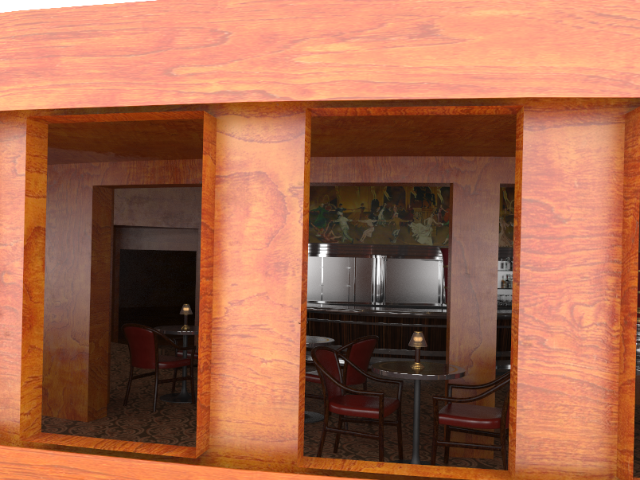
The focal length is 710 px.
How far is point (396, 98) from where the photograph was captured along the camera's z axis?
2.74 metres

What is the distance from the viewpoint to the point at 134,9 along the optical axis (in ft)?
9.61

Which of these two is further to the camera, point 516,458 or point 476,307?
point 476,307

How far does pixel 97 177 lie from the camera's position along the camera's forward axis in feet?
19.8

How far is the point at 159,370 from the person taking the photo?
8874mm

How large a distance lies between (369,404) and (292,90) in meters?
2.79

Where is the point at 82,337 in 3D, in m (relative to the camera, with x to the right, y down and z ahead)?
(-2.07, 0.85, 6.03)

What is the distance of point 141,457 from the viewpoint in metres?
3.08

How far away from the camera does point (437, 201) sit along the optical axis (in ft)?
49.1

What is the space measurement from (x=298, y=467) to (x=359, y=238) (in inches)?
470

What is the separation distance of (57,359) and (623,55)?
17.0ft

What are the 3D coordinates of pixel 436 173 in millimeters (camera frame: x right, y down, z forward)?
(874, -501, 5375)

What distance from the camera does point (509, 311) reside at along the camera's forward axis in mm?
12364

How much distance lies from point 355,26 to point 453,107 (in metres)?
0.49

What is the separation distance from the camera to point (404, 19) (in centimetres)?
275

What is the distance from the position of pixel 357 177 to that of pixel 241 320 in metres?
2.63

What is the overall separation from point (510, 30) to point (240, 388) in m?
1.79

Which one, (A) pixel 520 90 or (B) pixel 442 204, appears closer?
(A) pixel 520 90

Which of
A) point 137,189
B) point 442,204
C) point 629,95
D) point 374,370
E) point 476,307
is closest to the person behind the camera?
point 629,95

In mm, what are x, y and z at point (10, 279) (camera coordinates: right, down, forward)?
(-1462, 188, 3267)

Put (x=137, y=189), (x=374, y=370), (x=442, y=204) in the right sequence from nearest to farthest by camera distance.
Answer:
(x=374, y=370) → (x=137, y=189) → (x=442, y=204)

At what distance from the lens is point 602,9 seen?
2.68 metres

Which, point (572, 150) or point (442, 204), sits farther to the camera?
point (442, 204)
